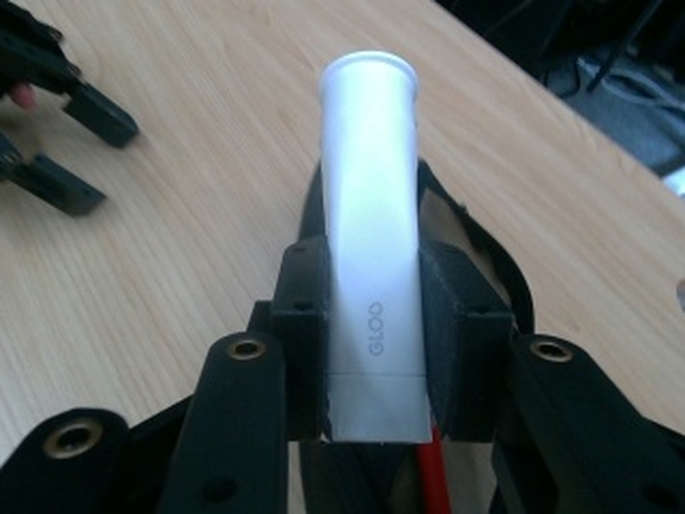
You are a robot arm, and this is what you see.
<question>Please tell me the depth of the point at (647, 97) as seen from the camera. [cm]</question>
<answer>170.3</answer>
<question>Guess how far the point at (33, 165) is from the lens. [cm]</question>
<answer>22.1</answer>
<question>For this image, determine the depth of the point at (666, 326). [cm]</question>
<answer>29.7</answer>
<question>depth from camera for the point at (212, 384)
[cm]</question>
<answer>6.3</answer>
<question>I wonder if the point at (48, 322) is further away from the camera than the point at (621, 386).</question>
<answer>No</answer>
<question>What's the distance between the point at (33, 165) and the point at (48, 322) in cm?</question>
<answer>7.7</answer>
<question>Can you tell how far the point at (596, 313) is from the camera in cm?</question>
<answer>29.1</answer>
